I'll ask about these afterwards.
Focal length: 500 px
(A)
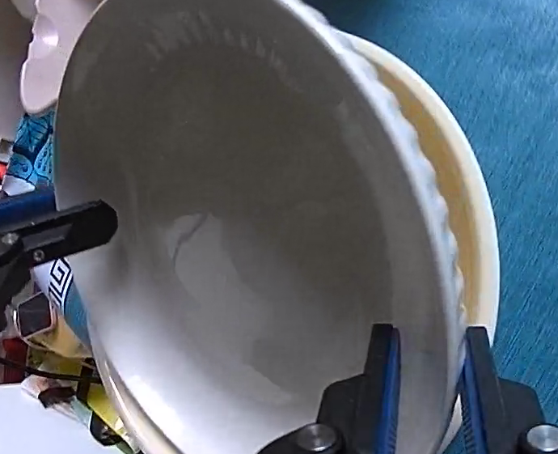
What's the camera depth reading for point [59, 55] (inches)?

Approx. 11.4 inches

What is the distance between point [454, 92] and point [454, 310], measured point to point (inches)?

Approx. 4.6 inches

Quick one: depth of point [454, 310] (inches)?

Approx. 3.9 inches

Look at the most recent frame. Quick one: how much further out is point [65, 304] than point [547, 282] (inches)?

Approx. 5.9 inches

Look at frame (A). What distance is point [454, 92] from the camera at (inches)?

Approx. 7.3 inches

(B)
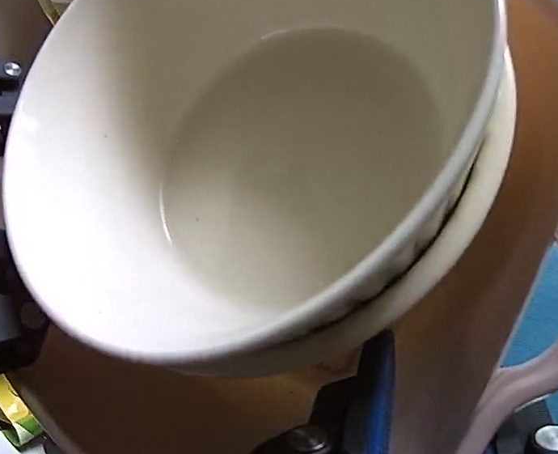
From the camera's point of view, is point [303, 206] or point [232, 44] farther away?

Point [232, 44]

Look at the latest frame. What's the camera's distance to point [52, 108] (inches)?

Approx. 5.2 inches

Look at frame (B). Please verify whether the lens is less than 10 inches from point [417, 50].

Yes

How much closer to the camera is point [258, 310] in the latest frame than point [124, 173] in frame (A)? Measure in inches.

2.3 inches

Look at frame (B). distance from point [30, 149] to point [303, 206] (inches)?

Approx. 3.2 inches

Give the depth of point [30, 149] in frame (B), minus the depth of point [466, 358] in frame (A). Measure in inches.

1.0 inches

